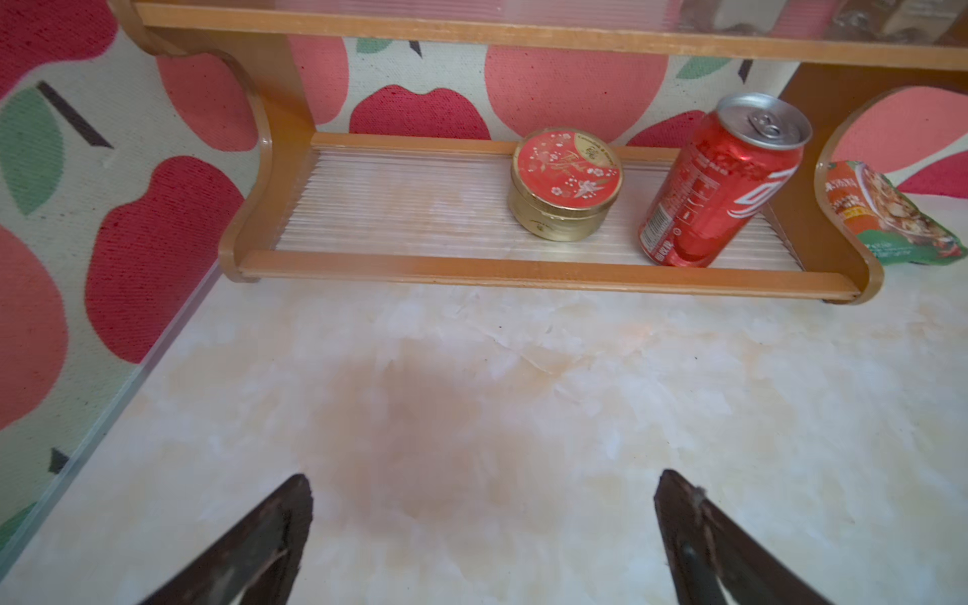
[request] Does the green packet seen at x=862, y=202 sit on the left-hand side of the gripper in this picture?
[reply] No
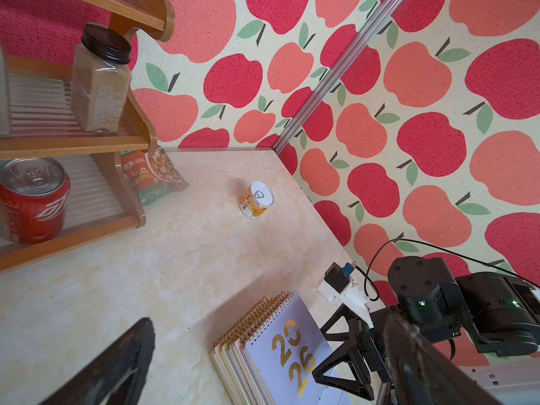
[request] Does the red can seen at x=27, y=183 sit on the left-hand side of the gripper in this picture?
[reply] Yes
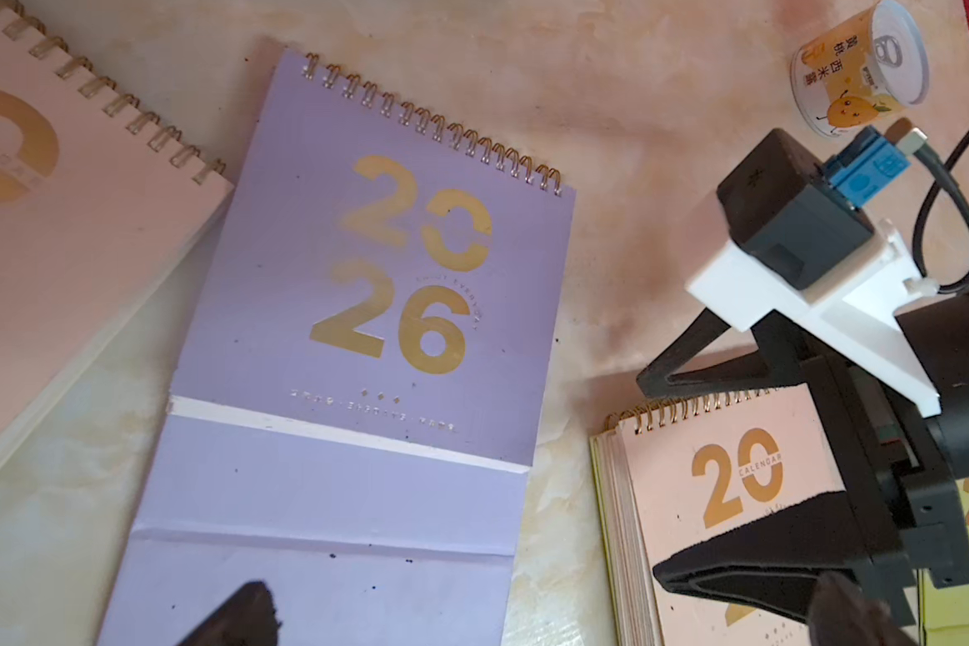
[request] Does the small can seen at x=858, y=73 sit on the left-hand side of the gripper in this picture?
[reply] No
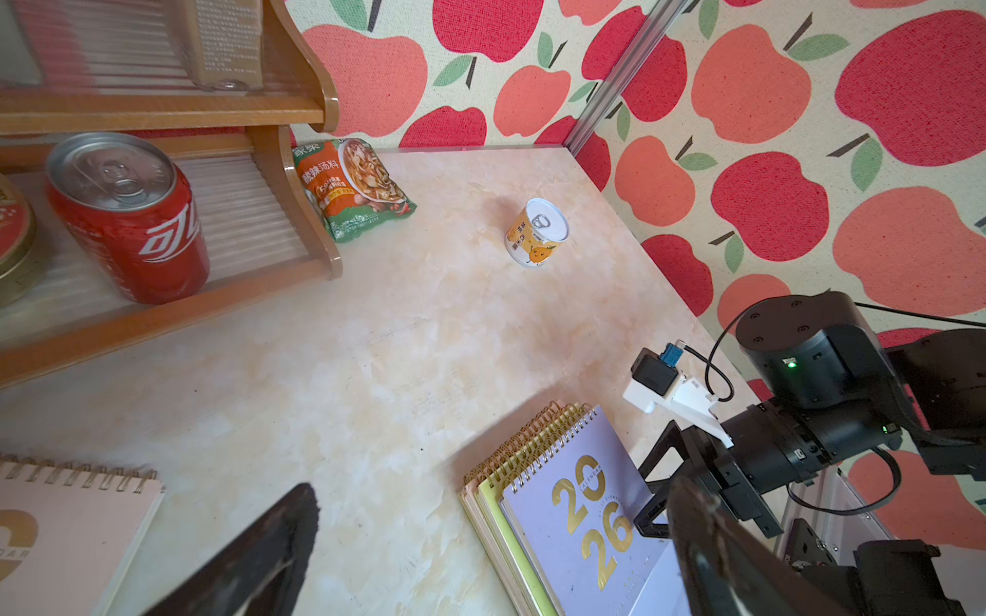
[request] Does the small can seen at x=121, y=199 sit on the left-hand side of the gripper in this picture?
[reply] Yes
